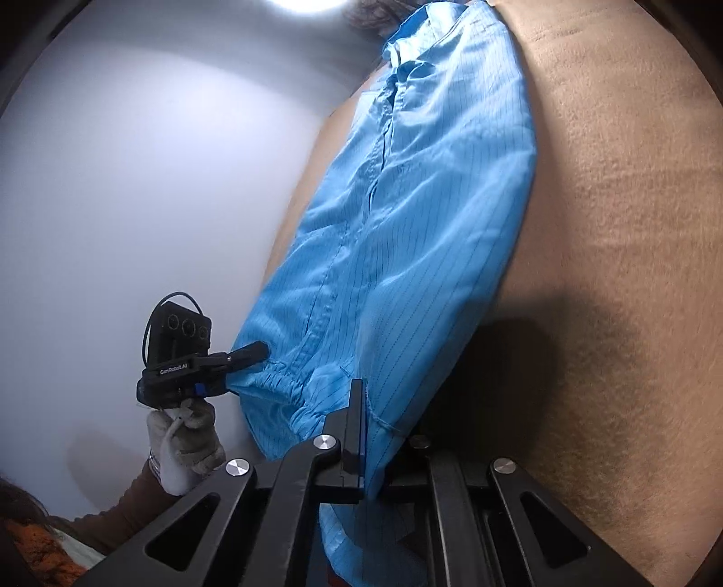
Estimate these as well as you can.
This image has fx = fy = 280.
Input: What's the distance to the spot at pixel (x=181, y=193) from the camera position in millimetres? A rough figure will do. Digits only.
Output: 433
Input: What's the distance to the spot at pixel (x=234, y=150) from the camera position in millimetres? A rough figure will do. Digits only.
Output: 493
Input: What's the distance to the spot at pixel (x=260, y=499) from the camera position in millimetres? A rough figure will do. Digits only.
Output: 64
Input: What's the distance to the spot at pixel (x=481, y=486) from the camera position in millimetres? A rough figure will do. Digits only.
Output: 64
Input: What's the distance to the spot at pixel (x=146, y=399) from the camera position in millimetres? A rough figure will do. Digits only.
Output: 204
